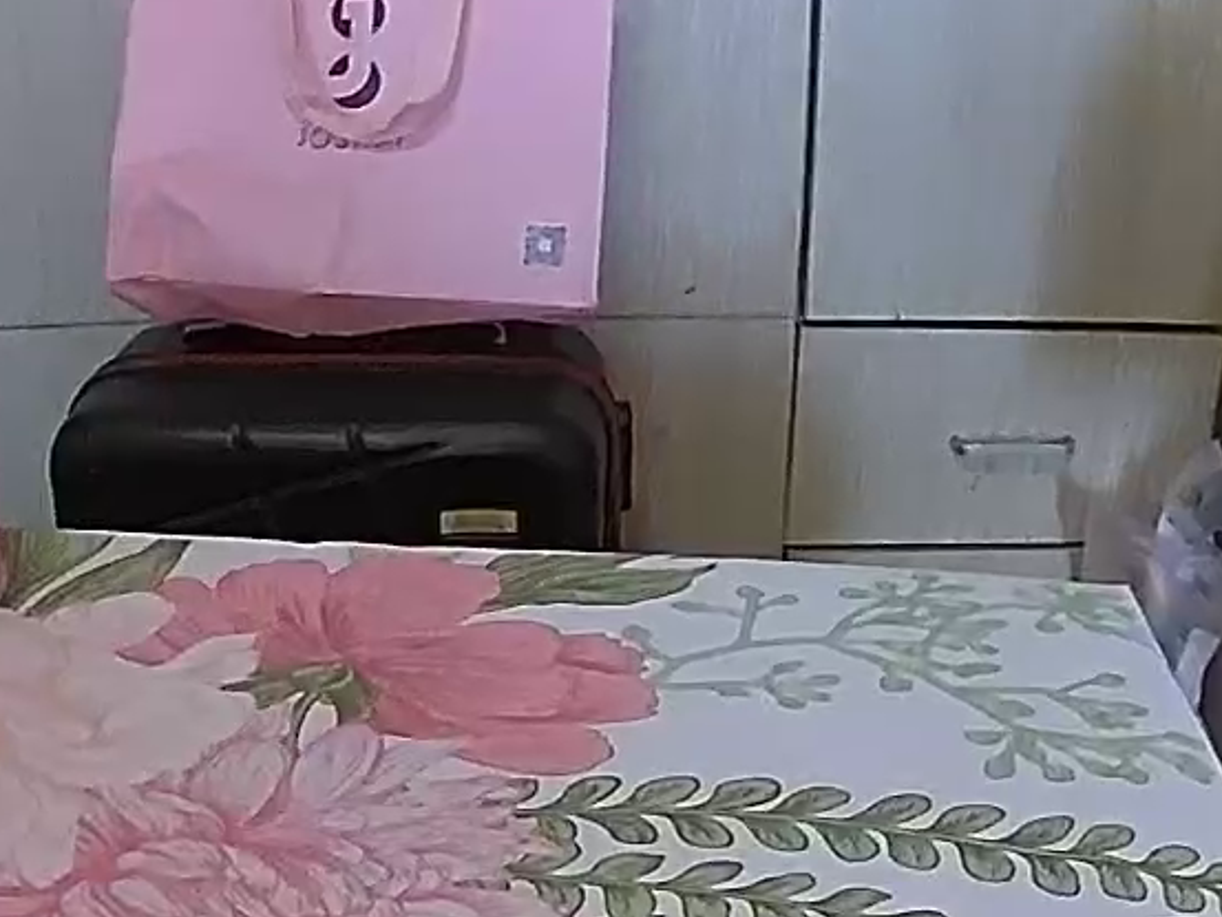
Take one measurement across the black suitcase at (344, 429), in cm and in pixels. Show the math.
True size ≈ 35.3 cm
Edge pixels: (68, 421), (629, 439)
Apparent size = √((629 − 68)² + (439 − 421)²) = 561 px
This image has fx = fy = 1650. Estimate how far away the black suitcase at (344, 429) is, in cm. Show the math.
Distance = focal length × true size ÷ apparent size = 1650 × 35.3 ÷ 561 = 103.8 cm
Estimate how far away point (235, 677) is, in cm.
48.5
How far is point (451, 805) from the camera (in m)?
0.44
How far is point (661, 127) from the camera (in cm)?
111.0
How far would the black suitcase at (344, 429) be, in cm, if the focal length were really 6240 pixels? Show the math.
Distance = focal length × true size ÷ apparent size = 6240 × 35.3 ÷ 561 = 392.6 cm
